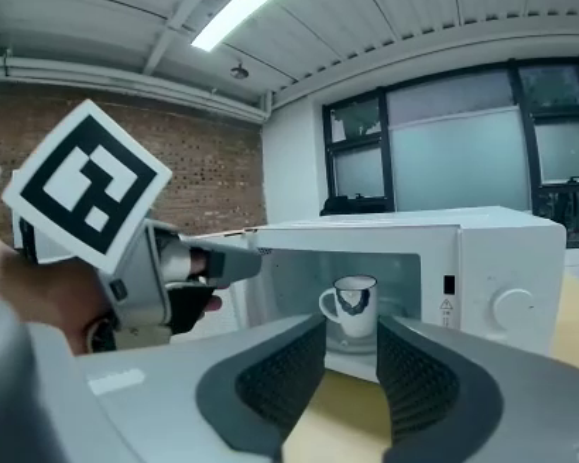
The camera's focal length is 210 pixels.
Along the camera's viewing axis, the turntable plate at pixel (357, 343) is 0.33 m out.
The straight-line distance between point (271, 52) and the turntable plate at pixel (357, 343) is 2.90 m.
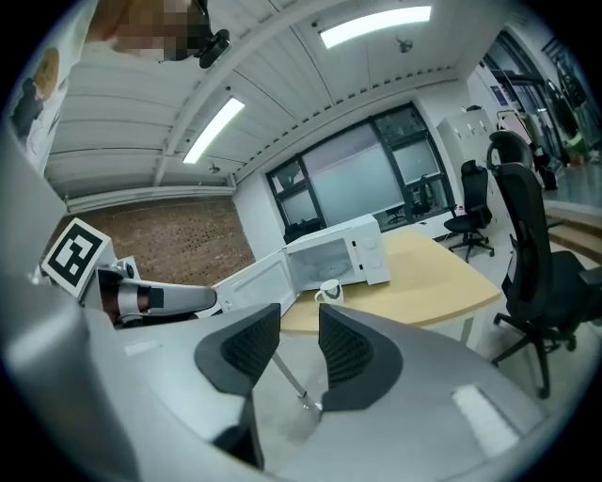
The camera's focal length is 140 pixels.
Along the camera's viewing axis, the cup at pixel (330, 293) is 0.47 m out.
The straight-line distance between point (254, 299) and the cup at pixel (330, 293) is 0.27 m.
